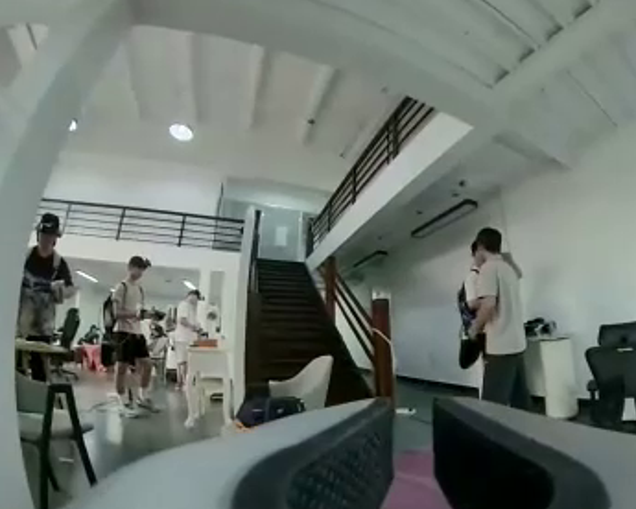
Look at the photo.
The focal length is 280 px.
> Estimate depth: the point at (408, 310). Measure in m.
4.42
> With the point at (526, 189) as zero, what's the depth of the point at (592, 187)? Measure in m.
-0.75
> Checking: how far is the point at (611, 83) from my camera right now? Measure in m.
1.14
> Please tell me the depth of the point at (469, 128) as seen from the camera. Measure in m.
1.78
